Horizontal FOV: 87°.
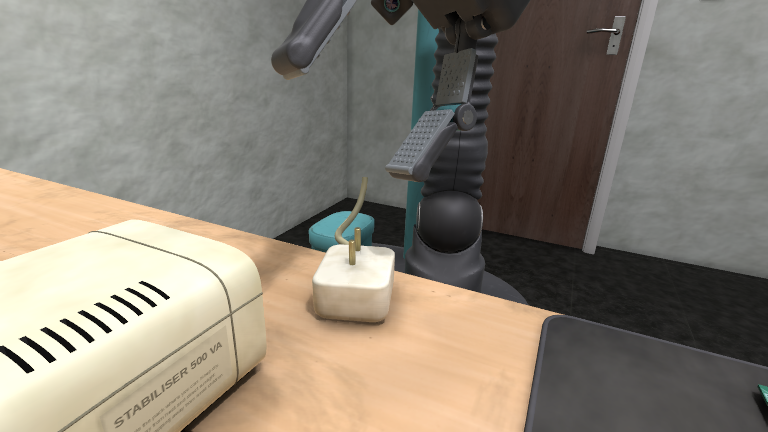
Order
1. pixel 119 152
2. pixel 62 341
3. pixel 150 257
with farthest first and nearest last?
pixel 119 152, pixel 150 257, pixel 62 341

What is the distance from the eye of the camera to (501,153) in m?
2.09

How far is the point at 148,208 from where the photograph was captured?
1.269 ft

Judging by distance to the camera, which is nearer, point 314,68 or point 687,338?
point 687,338

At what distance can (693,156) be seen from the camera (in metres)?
1.84

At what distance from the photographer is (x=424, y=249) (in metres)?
0.75

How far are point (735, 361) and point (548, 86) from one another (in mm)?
1916

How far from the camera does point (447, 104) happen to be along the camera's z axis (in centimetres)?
23.6

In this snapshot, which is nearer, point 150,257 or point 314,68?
point 150,257

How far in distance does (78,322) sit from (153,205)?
4.888 ft

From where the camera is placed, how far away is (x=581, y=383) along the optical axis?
0.19 m

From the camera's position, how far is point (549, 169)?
6.615 feet

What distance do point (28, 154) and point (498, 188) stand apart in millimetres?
1889

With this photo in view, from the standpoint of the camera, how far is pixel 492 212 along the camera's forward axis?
2.21m

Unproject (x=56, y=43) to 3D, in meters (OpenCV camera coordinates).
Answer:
(-0.872, -0.460, 1.081)

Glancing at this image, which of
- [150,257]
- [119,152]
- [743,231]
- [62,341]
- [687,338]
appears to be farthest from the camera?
[743,231]

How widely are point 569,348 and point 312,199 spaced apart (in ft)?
7.20

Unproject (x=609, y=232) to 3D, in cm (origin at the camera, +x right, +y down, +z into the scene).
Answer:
(116.3, 8.5, 209.2)

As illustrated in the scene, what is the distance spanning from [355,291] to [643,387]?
14.7cm

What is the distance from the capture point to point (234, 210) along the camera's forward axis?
70.61 inches

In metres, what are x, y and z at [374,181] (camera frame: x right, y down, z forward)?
(-0.061, -0.220, 2.590)

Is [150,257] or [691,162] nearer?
[150,257]

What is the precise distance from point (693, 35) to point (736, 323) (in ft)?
3.86
